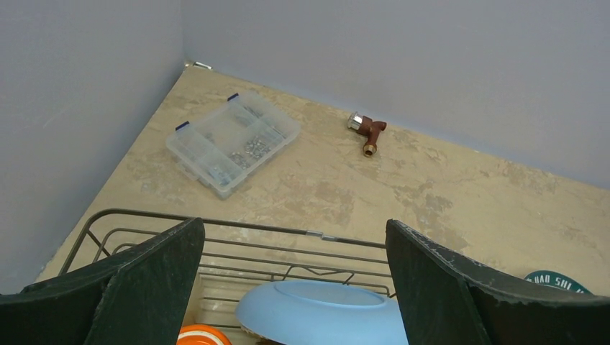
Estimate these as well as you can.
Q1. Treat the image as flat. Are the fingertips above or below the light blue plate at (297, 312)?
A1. above

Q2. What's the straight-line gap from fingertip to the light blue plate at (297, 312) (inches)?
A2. 6.1

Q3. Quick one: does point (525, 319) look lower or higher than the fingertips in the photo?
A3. lower

